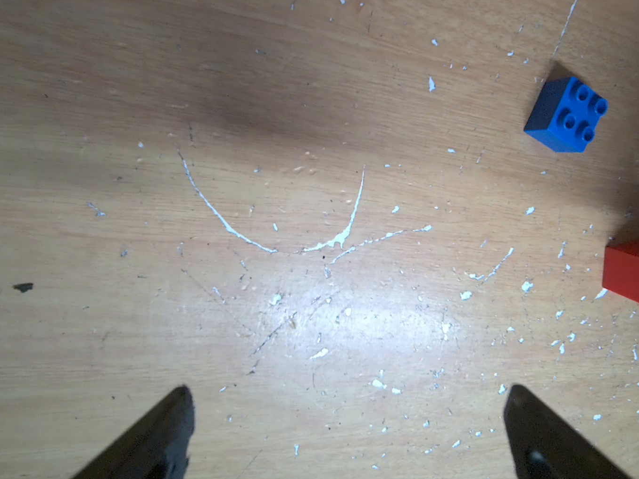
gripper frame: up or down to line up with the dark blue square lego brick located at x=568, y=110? up
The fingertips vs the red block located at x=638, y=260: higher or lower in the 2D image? lower
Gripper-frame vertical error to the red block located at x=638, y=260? down: 4.0 centimeters
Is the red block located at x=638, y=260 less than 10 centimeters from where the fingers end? no
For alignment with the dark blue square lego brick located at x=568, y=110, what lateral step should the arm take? right: 13.8 centimeters
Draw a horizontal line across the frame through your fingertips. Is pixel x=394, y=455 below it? yes
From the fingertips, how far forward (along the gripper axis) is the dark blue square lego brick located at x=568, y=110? 13.4 centimeters
